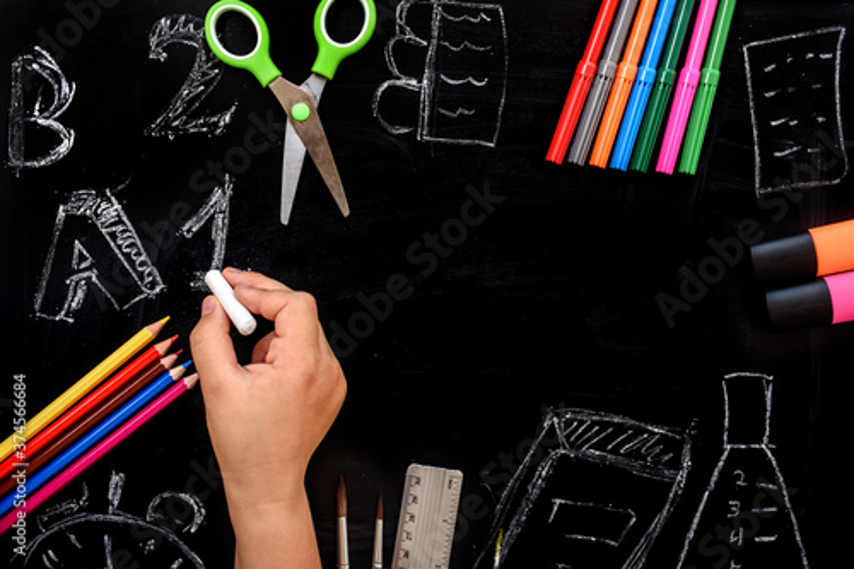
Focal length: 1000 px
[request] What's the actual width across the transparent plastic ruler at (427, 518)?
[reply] 32 mm
